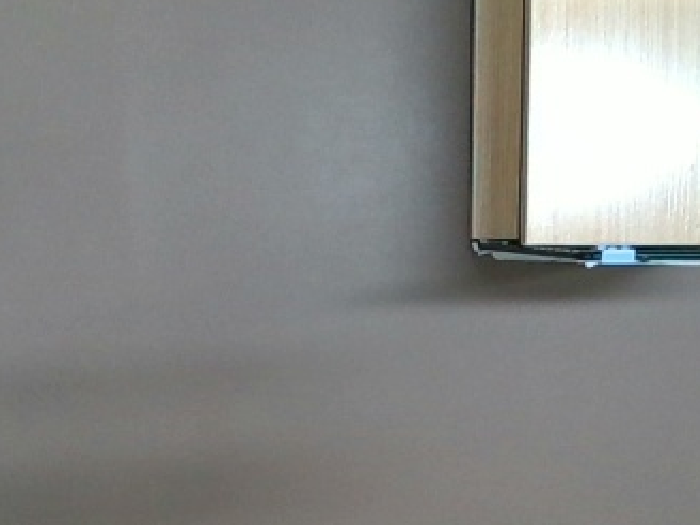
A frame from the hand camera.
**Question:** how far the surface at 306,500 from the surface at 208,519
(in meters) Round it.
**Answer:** 0.08 meters.

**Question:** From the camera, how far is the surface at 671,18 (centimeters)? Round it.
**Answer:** 47 centimeters.

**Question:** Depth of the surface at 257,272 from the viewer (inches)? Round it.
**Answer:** 24 inches.

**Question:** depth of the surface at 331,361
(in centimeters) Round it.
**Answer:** 63 centimeters.

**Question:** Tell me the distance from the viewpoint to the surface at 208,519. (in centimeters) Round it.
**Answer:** 63 centimeters.

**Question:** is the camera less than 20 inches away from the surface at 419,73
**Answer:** No.

